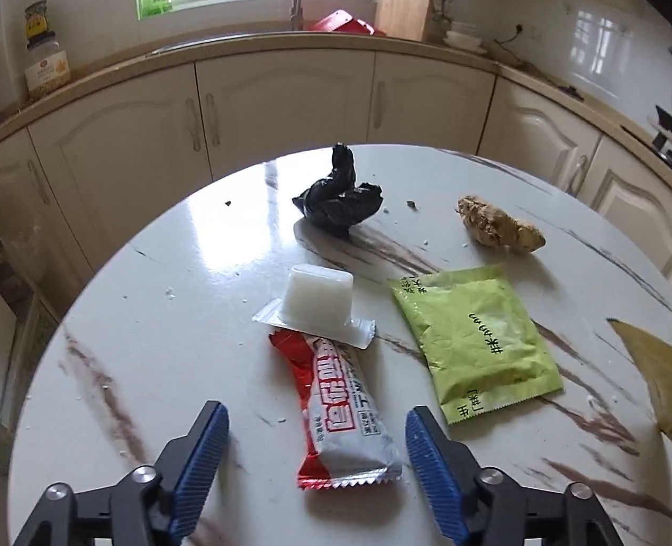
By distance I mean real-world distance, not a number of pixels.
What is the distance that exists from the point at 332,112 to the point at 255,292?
29.63 inches

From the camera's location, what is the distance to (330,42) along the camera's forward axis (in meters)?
0.663

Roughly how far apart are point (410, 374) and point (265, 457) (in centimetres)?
7.4

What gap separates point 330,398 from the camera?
0.378 feet

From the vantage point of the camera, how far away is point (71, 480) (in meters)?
0.092

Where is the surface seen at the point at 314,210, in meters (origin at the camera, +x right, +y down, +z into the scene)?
(-0.012, -0.038, 0.200)

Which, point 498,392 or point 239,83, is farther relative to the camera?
point 239,83

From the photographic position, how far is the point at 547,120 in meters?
0.748

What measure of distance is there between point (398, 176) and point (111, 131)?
0.695 m

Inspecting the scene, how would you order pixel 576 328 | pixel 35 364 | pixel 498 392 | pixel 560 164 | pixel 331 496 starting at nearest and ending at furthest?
pixel 331 496 < pixel 498 392 < pixel 576 328 < pixel 35 364 < pixel 560 164

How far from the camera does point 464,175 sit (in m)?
0.305

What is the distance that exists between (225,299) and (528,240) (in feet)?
0.647

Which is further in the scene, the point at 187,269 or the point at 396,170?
the point at 396,170

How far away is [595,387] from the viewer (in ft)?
0.472

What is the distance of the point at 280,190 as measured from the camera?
0.256 m

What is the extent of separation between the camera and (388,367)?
0.149 m

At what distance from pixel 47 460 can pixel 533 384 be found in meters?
0.240

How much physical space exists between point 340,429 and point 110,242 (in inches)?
36.53

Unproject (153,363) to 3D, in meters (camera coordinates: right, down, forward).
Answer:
(-0.088, 0.041, 0.141)

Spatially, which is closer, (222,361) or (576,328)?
(222,361)

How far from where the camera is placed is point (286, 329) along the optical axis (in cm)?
14.7

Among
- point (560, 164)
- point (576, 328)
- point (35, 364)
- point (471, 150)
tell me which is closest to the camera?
point (576, 328)

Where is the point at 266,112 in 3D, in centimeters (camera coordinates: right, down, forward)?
(-16.0, -39.4, 74.1)
